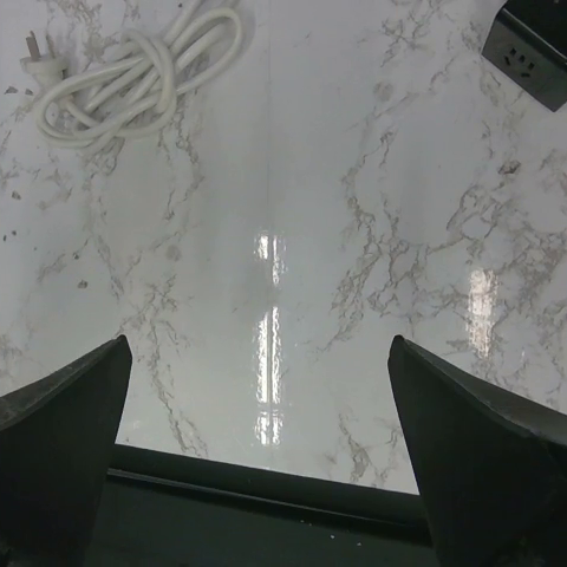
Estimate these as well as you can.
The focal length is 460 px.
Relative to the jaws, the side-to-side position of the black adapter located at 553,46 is 14.8 cm right.
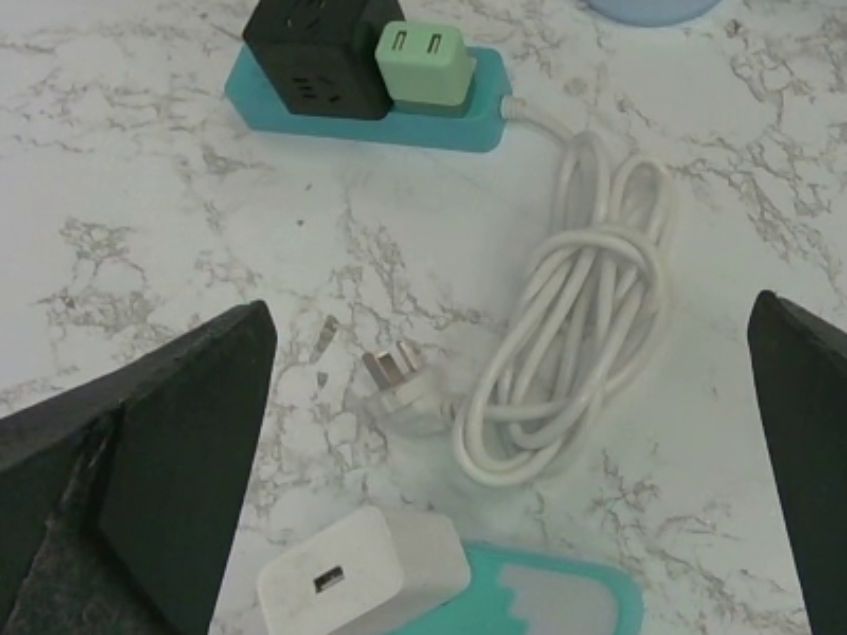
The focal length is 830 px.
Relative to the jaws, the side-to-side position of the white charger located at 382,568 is 4.3 cm left.
